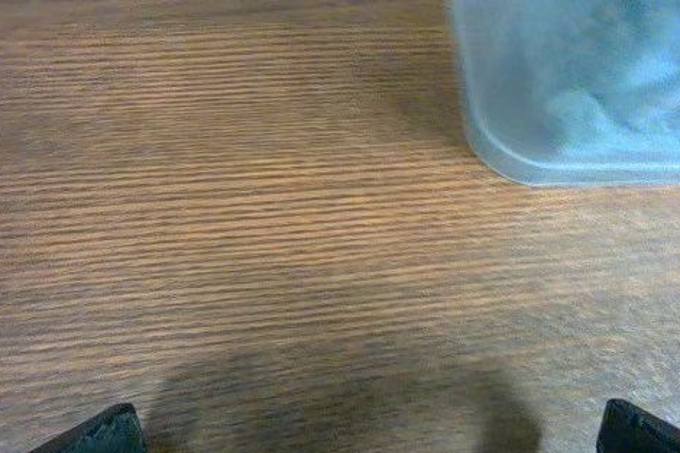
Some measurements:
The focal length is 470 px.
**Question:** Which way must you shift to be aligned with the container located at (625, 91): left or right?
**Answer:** right

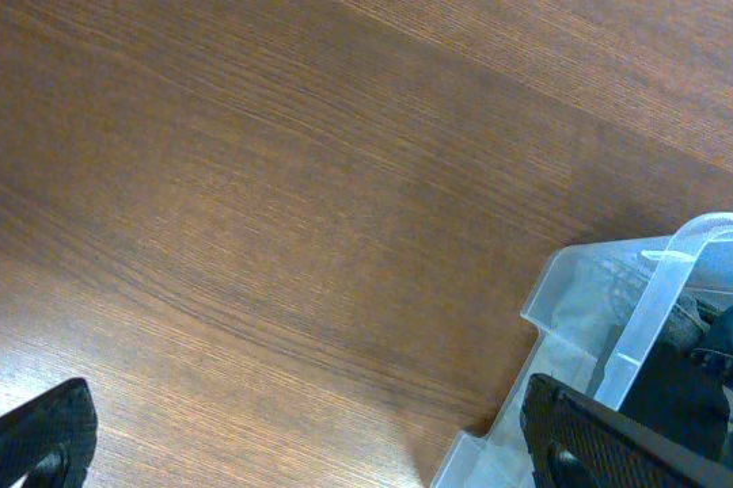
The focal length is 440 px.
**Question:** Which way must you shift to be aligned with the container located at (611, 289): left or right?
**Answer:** right

